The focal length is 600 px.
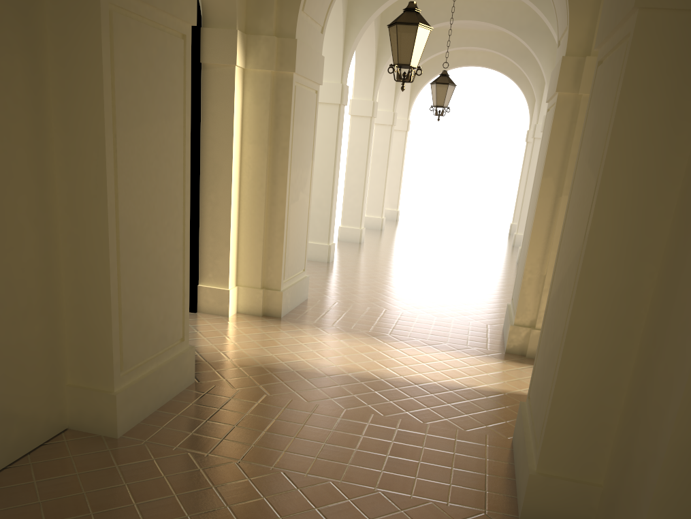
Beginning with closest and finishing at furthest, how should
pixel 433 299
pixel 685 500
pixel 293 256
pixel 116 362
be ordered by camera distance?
1. pixel 685 500
2. pixel 116 362
3. pixel 293 256
4. pixel 433 299

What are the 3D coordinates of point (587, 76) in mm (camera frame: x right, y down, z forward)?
(3037, -2262, 7949)

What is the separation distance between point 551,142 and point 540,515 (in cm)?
539

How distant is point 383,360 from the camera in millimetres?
7886

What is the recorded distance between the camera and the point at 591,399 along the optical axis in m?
4.21

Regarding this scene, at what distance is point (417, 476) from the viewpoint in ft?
16.2

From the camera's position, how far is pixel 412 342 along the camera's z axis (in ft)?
28.9

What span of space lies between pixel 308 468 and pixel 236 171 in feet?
17.4

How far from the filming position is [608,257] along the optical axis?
4.06 metres

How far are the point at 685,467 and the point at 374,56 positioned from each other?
15618 millimetres

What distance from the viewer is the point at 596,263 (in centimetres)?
408

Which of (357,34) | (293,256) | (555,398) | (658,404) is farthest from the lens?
(357,34)

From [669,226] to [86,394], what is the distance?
475 centimetres

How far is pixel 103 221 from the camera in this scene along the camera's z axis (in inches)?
192

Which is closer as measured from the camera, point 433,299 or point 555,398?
point 555,398

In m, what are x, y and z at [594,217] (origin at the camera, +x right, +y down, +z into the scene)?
(1.65, -0.27, 4.05)

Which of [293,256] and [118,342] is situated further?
[293,256]

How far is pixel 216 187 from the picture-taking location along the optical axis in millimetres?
9011

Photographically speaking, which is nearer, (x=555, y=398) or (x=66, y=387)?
(x=555, y=398)

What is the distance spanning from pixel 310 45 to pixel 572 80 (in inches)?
151

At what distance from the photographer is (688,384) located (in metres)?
3.11

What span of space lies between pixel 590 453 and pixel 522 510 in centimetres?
68

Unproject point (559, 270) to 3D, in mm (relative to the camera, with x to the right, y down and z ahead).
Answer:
(1811, 92, 5084)
